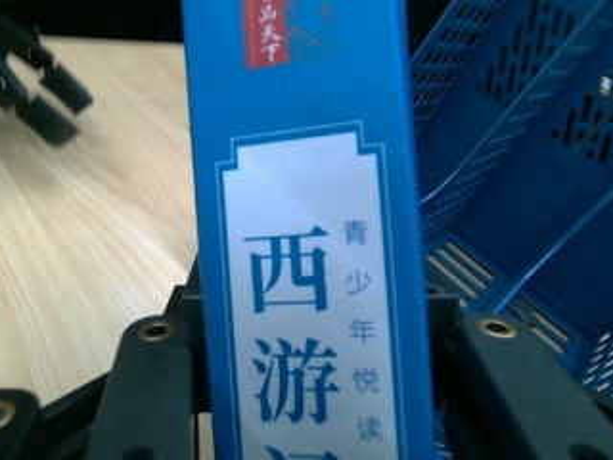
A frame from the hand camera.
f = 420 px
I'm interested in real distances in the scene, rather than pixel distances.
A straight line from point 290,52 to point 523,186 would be 16.3 inches long.
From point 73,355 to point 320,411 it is 8.0 inches.
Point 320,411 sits 2.5 inches from the camera.
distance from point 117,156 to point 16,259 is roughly 5.4 inches
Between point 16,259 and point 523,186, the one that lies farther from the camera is point 523,186.
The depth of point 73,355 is 8.5 inches.
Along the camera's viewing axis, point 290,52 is 2.5 inches out.
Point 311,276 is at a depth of 2.5 inches.
